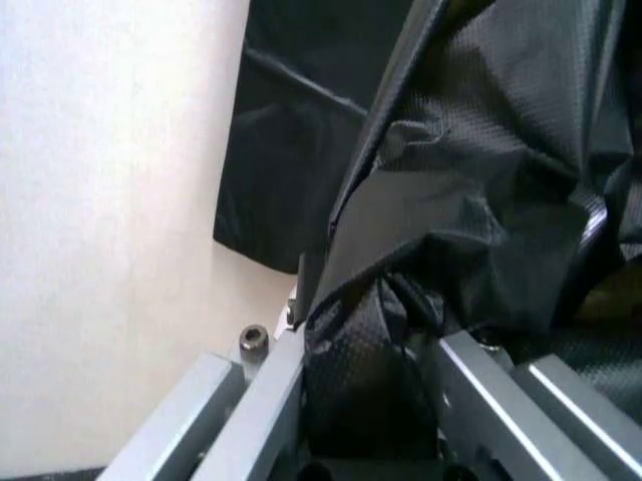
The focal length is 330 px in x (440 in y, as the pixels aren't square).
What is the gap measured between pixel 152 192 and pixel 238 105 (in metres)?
0.117

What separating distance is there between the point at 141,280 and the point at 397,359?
13.90 inches

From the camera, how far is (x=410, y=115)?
9.4 cm

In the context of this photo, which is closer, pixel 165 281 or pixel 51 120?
pixel 51 120

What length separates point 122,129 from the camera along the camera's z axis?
295 mm

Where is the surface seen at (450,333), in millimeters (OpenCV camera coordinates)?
(34, 18, 85)

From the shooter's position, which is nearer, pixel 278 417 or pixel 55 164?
pixel 278 417

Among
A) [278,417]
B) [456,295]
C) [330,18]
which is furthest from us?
[330,18]

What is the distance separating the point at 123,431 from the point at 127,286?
0.608ft

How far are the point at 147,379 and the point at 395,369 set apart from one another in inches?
16.76

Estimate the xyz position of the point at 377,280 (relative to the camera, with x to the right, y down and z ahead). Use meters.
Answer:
(0.014, 0.007, 0.081)

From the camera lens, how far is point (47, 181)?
0.294 m

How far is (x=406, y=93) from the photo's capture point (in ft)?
0.308

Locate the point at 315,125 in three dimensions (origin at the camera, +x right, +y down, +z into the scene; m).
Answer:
(-0.004, -0.076, 0.283)

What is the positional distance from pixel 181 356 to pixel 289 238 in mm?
214

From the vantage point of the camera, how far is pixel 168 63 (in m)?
0.285

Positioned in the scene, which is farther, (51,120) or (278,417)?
(51,120)

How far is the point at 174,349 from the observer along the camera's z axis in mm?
407

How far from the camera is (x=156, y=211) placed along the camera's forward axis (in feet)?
1.094

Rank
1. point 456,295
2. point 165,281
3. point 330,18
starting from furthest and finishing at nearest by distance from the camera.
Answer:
point 165,281, point 330,18, point 456,295

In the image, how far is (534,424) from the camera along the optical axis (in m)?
0.062

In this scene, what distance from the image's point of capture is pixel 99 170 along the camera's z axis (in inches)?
11.93

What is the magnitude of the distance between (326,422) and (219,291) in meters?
0.335
